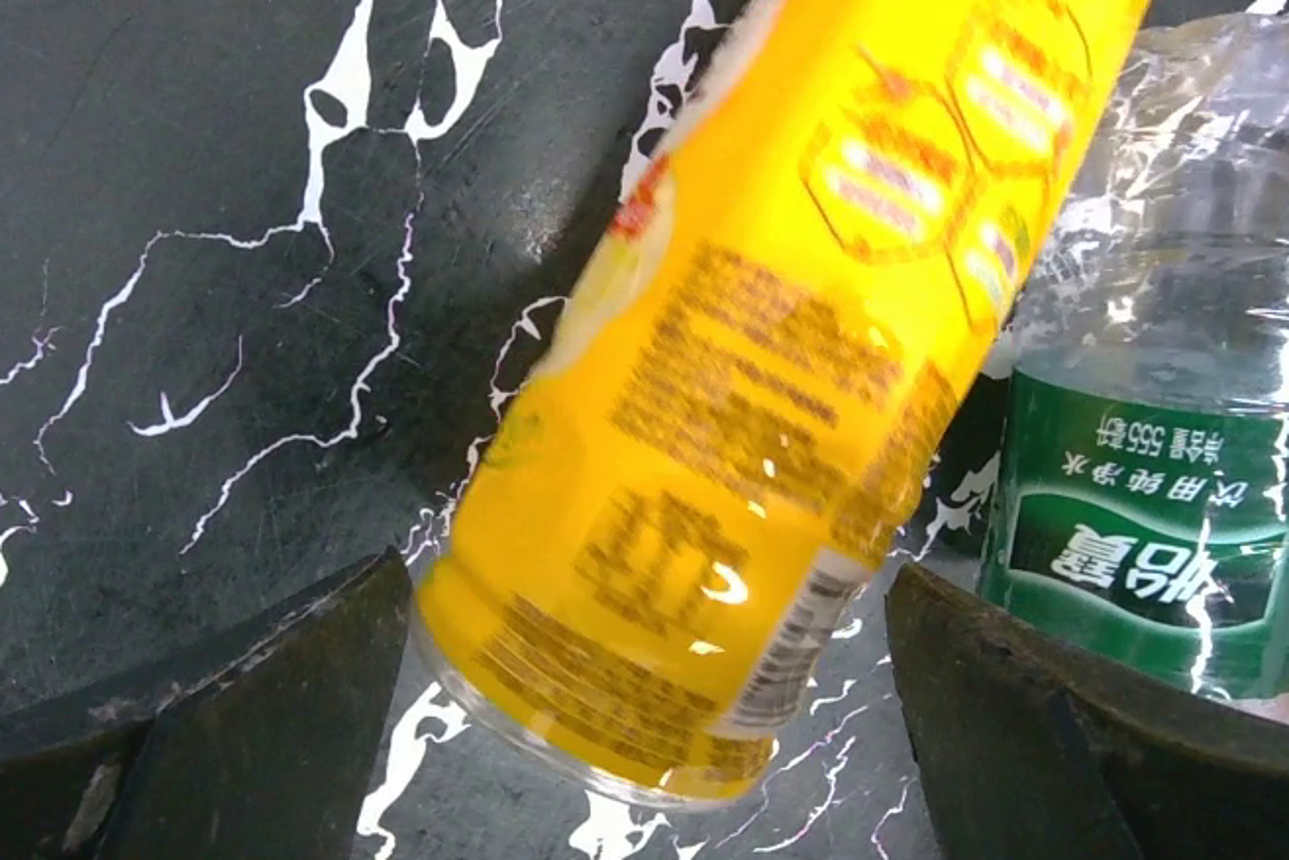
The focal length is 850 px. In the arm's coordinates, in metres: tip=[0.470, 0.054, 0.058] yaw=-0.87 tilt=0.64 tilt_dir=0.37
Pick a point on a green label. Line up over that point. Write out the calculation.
Green label: pixel (1168, 511)
Where the gripper would land: (642, 578)
Offset right in the image ≈ 0.087 m
Offset up in the image ≈ 0.012 m
Image right, in the arm's axes = (cos(yaw), sin(yaw)) = (cos(-0.87), sin(-0.87)) = (0.645, -0.764)
Image up, in the arm's axes = (-sin(yaw), cos(yaw)) = (0.764, 0.645)
Move = offset right × image right + offset up × image up = 0.087 × (0.645, -0.764) + 0.012 × (0.764, 0.645) = (0.065, -0.059) m
Target = tip + move = (0.470, 0.054) + (0.065, -0.059) = (0.535, -0.005) m
Length of the move = √(0.065² + (-0.059)²) = 0.088 m
Lined up to begin with (within 0.02 m)? 0.088 ≥ 0.02, so no
